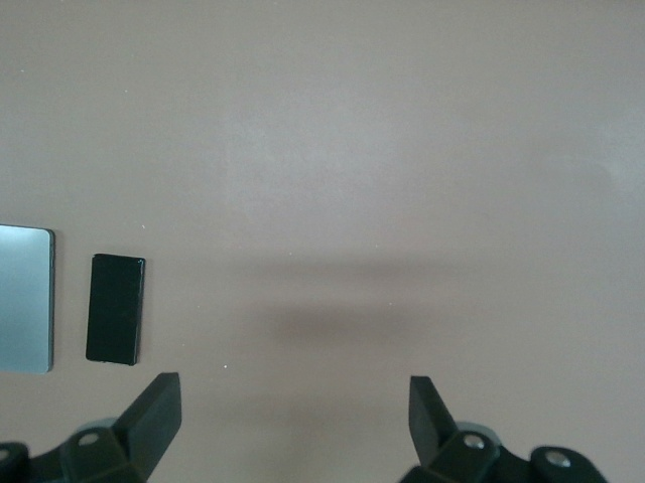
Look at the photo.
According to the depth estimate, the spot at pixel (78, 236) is 0.55 meters from the camera.
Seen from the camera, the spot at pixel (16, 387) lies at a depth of 0.57 meters.
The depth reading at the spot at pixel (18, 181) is 0.54 meters.
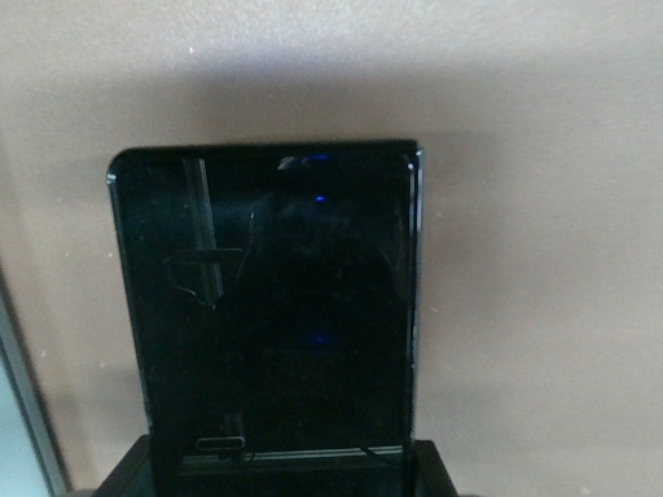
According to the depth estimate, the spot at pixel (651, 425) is 0.16 meters from the camera.
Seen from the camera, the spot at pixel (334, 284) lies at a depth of 0.11 meters.
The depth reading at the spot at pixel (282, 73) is 0.13 meters.
